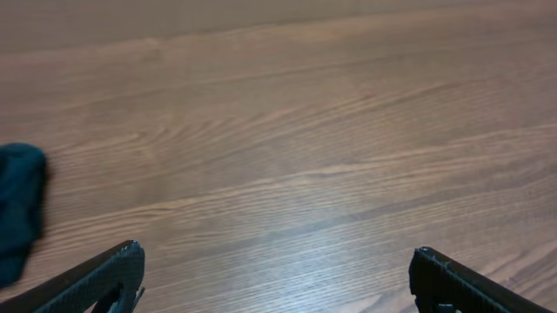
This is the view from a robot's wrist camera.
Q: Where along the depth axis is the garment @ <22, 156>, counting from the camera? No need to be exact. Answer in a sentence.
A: From the lens, the garment @ <22, 156> is about 32 cm away.
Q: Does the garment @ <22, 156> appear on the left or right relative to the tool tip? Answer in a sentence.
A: From the hand's current position, the garment @ <22, 156> is to the left.
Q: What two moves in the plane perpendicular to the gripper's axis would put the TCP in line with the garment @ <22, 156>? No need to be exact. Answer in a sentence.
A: Aligning the claw with the garment @ <22, 156> in the end effector's frame takes 29 cm to the left and 7 cm down.
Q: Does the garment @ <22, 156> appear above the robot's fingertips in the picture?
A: Yes.
